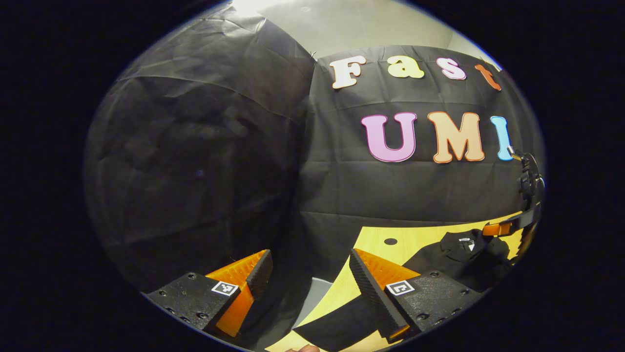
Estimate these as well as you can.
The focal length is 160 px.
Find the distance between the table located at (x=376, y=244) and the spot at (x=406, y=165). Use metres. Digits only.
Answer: 0.470
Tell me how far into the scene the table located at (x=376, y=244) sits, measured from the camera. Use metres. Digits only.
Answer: 0.482
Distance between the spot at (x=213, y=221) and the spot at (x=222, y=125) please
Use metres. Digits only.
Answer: 0.279
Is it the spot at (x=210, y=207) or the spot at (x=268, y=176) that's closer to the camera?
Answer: spot at (x=210, y=207)
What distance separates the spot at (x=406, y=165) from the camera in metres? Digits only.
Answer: 0.681
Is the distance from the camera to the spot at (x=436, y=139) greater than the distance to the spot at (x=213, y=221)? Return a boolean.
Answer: true
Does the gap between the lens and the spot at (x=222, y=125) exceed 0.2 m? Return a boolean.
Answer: true
